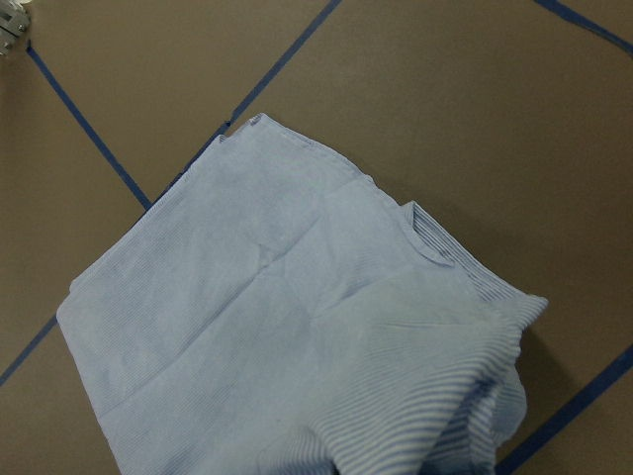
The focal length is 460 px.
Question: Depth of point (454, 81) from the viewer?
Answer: 40.0 cm

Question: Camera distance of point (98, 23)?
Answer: 59.1 cm

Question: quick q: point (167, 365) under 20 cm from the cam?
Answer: no

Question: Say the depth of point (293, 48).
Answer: 46.9 cm

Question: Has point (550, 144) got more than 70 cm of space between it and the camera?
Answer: no

